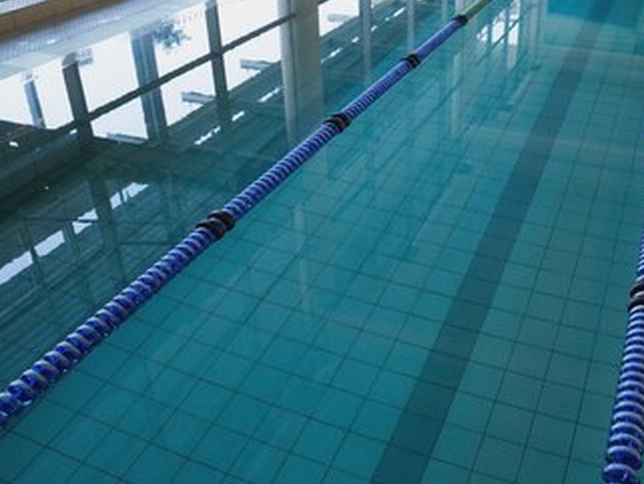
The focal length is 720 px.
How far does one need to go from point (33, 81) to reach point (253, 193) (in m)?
2.23

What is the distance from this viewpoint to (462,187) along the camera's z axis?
143 inches

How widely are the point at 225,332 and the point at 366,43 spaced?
3.42 metres

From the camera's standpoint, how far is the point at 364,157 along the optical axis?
3.93 meters

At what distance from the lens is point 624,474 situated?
1.77m

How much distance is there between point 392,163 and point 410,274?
1017 mm

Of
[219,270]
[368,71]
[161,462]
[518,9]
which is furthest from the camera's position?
[518,9]

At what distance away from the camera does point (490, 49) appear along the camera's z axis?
5484mm

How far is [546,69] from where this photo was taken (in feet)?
16.8

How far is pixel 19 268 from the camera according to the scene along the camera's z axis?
10.1ft

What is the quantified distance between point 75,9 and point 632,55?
456 centimetres

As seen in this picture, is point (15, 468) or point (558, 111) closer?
point (15, 468)

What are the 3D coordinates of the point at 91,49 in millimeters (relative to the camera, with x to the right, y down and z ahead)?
(-1601, -1371, 5343)

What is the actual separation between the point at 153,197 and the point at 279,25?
2.93 m

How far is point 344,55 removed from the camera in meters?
5.31

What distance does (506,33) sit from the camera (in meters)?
5.84

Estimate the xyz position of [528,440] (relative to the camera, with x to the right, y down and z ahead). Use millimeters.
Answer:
(645, 618, 2214)

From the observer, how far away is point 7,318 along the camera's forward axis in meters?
2.81

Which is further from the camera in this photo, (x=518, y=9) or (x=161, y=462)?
(x=518, y=9)

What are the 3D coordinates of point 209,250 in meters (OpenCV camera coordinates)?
(-0.46, 0.03, 3.20)

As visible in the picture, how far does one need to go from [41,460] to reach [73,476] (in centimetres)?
12

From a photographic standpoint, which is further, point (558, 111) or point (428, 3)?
point (428, 3)

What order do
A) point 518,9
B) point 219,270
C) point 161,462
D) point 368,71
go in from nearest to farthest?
point 161,462 → point 219,270 → point 368,71 → point 518,9
